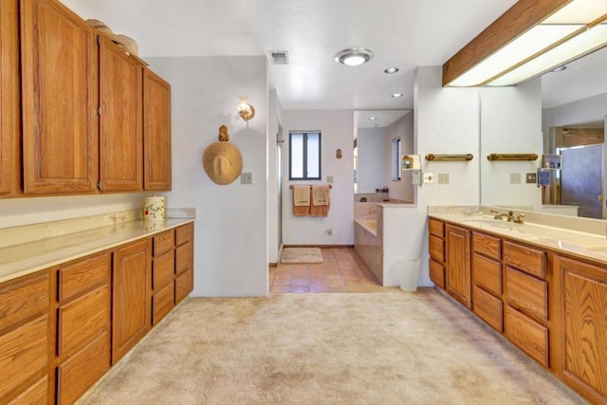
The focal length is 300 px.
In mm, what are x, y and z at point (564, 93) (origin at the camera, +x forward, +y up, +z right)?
(2311, 837, 2004)

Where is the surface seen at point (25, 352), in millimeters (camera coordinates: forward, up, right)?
(1170, -582, -1081)

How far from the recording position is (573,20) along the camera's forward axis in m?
1.93

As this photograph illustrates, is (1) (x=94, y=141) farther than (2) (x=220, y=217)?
No

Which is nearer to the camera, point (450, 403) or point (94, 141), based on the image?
point (450, 403)

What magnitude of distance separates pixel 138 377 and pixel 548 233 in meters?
2.75

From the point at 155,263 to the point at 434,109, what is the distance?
120 inches

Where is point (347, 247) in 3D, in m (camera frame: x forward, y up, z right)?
(5.24, -0.78, 0.77)

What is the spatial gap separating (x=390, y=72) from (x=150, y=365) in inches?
136

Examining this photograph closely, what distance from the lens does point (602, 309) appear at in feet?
4.34

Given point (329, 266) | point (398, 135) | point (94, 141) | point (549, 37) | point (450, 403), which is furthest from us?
point (398, 135)

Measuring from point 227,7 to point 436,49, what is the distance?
6.29ft

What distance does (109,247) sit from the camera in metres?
1.66

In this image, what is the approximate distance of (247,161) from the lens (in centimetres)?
294

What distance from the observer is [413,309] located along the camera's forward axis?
8.85ft

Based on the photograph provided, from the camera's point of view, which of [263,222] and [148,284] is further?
[263,222]

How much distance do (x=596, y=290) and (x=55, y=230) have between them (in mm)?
2923

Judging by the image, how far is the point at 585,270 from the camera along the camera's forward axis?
1.40 metres

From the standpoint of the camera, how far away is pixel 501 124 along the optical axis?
3.01 m

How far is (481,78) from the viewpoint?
116 inches

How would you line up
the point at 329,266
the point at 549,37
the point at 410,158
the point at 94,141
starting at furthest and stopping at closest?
the point at 329,266 > the point at 410,158 > the point at 549,37 > the point at 94,141

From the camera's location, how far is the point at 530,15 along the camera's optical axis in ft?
6.64

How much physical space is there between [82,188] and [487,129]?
11.5ft
